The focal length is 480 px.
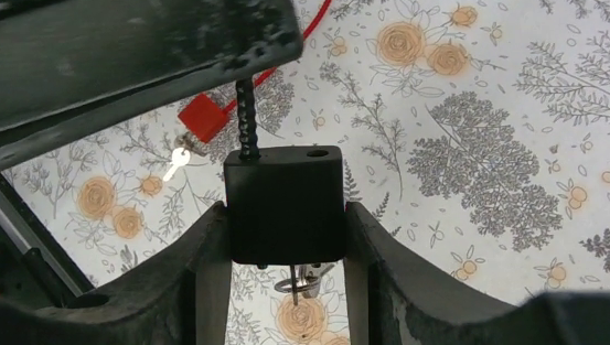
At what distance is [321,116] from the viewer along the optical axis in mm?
402

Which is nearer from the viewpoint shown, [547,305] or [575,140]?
[547,305]

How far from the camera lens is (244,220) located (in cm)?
13.3

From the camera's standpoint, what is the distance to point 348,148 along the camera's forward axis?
1.293ft

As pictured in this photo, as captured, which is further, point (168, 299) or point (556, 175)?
point (556, 175)

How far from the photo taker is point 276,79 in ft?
1.361

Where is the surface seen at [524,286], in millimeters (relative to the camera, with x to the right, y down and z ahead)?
(160, 83, 355)

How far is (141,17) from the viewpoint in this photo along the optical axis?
7.6 centimetres

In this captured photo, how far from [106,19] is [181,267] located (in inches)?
1.85

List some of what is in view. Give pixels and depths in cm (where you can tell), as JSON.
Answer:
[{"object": "ring", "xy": [300, 279]}, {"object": "small black lock block", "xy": [284, 204], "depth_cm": 13.1}, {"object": "black cable", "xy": [246, 116]}]

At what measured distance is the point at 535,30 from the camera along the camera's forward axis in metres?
0.379

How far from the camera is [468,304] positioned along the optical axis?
0.240 feet

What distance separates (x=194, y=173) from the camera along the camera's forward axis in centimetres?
41.7

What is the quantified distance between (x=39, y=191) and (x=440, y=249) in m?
0.366

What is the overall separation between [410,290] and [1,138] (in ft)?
0.240

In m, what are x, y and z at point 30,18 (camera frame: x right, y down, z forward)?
(-0.044, -0.025, 0.073)

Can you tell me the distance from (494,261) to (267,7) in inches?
13.02

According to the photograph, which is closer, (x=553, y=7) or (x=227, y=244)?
(x=227, y=244)
